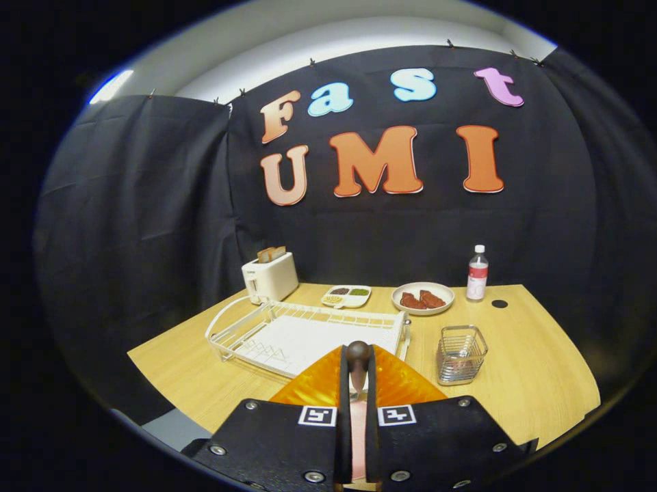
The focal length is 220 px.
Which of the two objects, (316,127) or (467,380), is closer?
(467,380)

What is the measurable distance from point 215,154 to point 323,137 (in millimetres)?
645

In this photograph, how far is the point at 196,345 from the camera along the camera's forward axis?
482mm

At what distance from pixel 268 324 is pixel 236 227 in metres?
0.750

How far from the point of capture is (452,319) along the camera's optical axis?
1.569 ft

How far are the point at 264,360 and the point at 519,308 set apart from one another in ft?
2.208

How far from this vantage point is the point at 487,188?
596 millimetres

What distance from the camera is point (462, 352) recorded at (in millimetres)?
310

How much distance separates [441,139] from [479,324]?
2.259ft

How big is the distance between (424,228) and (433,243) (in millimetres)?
69

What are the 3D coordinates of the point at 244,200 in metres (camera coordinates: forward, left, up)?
(1.092, 0.440, 0.271)

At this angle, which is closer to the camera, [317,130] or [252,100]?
[317,130]

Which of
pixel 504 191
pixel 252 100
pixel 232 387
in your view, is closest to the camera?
pixel 232 387

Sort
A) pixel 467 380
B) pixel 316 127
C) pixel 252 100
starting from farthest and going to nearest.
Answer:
pixel 252 100
pixel 316 127
pixel 467 380

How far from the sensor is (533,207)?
52.2cm

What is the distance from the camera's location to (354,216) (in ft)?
2.767

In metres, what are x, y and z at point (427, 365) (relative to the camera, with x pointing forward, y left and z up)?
(0.344, -0.184, -0.266)

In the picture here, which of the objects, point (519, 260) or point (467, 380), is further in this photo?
point (519, 260)

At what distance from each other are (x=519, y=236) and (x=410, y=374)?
2.599 feet

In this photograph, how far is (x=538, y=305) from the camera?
40.0 centimetres

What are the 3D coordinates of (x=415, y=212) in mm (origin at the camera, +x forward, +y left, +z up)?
(734, -301, 139)

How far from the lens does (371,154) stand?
75.6cm

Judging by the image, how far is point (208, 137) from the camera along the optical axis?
0.970 meters
